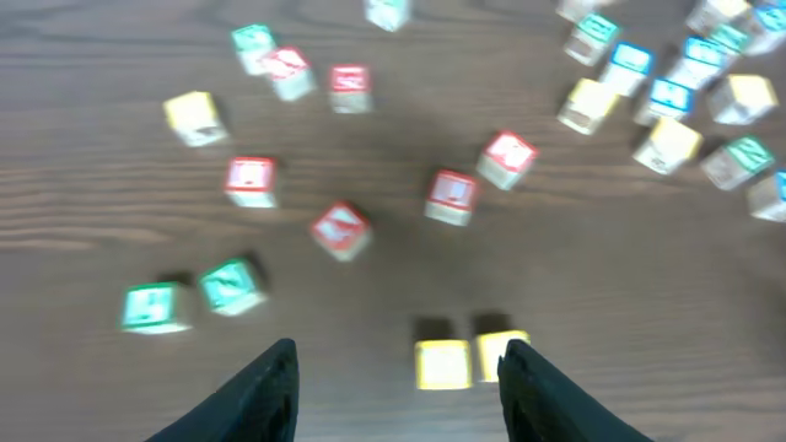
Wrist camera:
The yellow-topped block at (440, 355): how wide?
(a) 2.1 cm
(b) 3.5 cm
b
